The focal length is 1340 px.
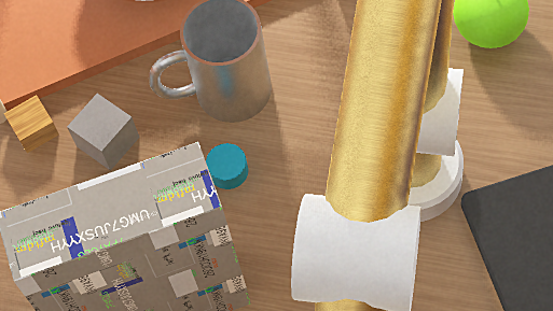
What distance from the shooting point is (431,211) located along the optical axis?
1.125 m

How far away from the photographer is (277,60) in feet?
4.007

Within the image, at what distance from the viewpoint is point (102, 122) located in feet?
3.815

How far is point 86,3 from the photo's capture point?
4.087 ft

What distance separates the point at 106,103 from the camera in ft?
3.840

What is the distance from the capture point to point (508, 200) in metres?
1.133

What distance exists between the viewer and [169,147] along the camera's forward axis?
1.193 m

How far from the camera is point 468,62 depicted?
1.205 m
